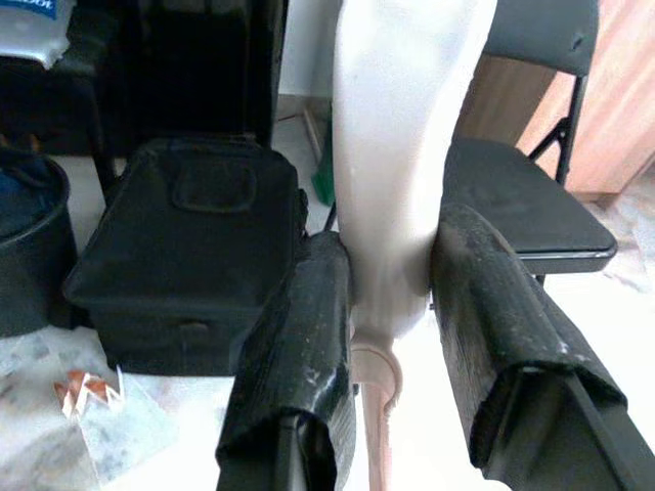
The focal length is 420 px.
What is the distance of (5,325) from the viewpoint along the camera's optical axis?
2.522 ft

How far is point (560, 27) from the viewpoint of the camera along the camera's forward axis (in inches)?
30.30

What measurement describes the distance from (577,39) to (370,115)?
92.0cm

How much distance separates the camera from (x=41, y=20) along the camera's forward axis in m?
0.661

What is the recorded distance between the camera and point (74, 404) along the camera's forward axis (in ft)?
2.390

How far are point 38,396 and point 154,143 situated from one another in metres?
0.540

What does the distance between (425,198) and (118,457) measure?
2.670 feet

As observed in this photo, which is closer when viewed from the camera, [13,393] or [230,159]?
[13,393]

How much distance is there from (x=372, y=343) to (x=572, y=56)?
921 mm

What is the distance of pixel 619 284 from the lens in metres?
1.278

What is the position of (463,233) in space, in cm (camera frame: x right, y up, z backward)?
(2.6, 0.1, -8.0)

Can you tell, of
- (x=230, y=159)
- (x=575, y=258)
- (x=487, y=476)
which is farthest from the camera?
(x=230, y=159)

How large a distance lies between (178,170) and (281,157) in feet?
0.761

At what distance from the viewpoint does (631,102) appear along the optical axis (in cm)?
123.9

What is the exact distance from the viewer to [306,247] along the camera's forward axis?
8.7 cm

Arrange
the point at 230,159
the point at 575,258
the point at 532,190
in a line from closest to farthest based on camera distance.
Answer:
the point at 575,258 < the point at 532,190 < the point at 230,159

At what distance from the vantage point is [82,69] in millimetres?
680

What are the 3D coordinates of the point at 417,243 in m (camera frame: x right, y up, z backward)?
(0.018, -0.001, -0.085)

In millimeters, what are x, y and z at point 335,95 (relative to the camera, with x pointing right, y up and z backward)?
(1, 29, -82)

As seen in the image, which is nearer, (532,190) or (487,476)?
(487,476)

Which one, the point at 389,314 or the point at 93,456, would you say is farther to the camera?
the point at 93,456

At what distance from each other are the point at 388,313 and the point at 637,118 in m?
1.569

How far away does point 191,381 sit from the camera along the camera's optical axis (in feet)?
2.649
